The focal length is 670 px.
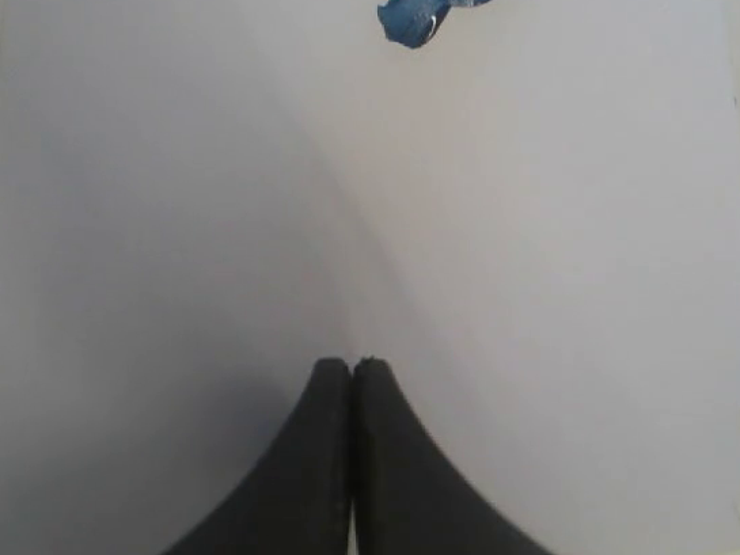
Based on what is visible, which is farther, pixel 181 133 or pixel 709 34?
pixel 709 34

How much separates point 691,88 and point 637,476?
0.421ft

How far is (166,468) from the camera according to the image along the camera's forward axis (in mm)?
122

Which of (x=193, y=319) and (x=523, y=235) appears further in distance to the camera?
(x=523, y=235)

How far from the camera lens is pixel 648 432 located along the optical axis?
0.611 feet

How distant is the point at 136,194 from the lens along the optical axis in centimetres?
12.7

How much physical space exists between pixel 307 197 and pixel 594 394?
9.2 cm

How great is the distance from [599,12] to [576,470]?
13.7cm

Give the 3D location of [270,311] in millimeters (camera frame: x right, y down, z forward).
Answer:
(-20, 7, 137)

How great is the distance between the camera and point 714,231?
0.712 feet

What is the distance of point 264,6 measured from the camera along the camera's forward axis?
150mm

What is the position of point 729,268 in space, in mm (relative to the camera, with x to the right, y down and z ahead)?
(113, -3, 217)

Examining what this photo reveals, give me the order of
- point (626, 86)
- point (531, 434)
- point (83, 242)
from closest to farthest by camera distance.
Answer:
1. point (83, 242)
2. point (531, 434)
3. point (626, 86)

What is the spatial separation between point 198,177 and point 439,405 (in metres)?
0.073

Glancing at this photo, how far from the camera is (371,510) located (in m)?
0.078

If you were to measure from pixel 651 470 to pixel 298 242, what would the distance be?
11.4cm

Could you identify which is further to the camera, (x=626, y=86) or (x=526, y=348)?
(x=626, y=86)

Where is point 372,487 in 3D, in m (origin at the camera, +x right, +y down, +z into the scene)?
(0.000, 0.024, 0.080)

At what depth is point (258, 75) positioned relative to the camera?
147mm

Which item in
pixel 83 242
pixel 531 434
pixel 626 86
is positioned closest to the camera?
pixel 83 242

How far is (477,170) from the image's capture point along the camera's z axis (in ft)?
0.569

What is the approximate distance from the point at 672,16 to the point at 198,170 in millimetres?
180

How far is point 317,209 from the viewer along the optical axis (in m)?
0.147
